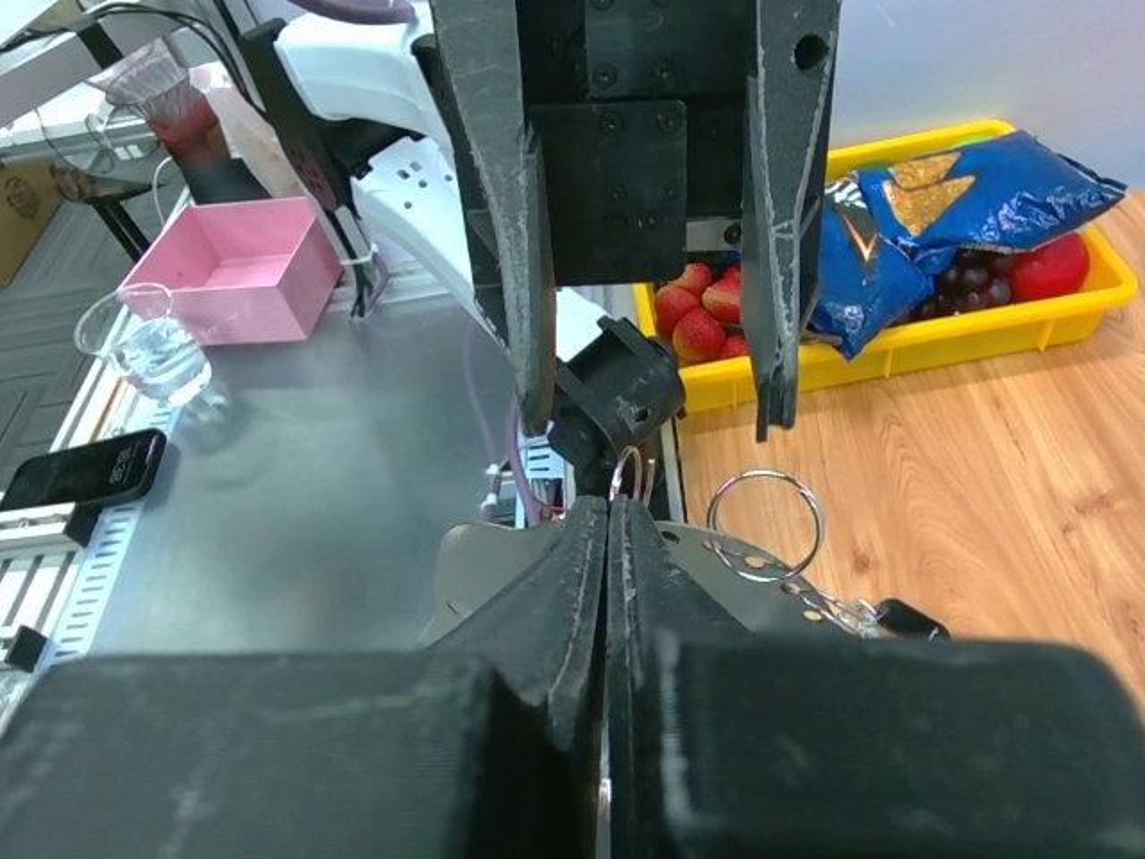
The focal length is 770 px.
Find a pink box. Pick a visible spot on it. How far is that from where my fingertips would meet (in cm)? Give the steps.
Where the fingertips would meet: at (577, 518), depth ≈ 14.9 cm
Pink box: at (244, 260), depth ≈ 85.7 cm
Ahead = object depth - fingertip depth = 85.7 - 14.9 = 70.8 cm
Right of the fingertips ≈ -40.2 cm
Down from the fingertips ≈ -20.3 cm
Straight-line distance = √(ahead² + right² + down²) = √(70.8² + (-40.2)² + (-20.3)²) = 83.9 cm
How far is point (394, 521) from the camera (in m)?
0.615
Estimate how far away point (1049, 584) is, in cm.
50.0
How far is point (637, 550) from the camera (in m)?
0.112
